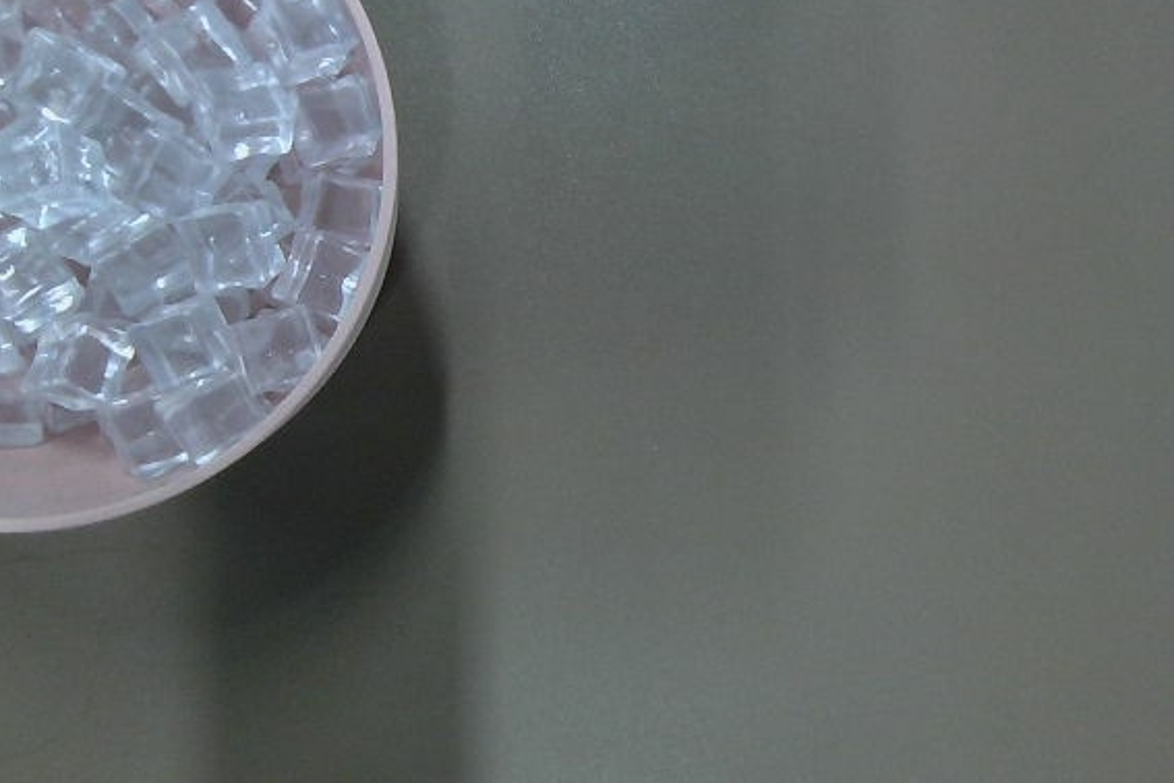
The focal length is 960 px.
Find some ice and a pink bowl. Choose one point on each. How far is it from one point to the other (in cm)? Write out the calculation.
Ice: pixel (336, 114), depth ≈ 29.5 cm
Pink bowl: pixel (69, 481), depth ≈ 29.1 cm
Difference across the image ≈ 13.8 cm
Depth difference = 29.5 - 29.1 = 0.4 cm
Distance = sqrt(difference across the image^2 + depth difference^2) = sqrt(13.8^2 + 0.4^2) = 13.8 cm
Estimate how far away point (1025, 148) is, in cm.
37.6
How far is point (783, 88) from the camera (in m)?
0.37
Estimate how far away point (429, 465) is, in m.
0.35
